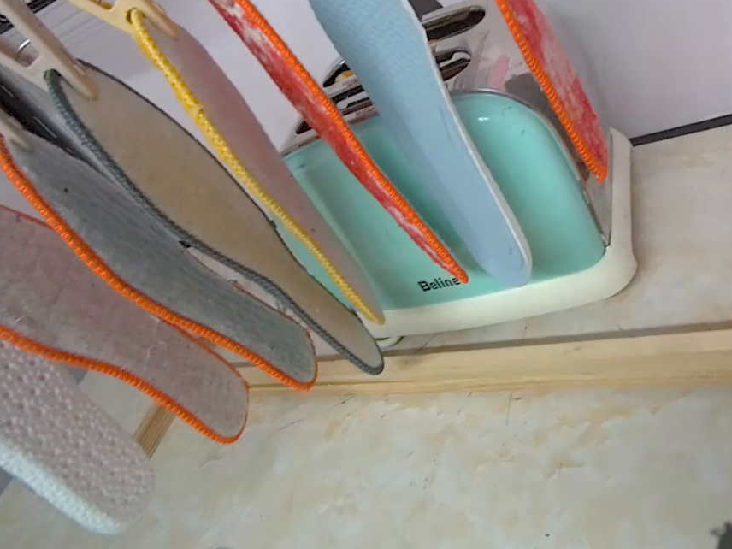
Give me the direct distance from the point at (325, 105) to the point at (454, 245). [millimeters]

approximately 149 millimeters

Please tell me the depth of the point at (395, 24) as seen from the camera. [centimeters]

approximately 29.1 centimeters

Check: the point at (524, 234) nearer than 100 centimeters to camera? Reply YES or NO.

YES

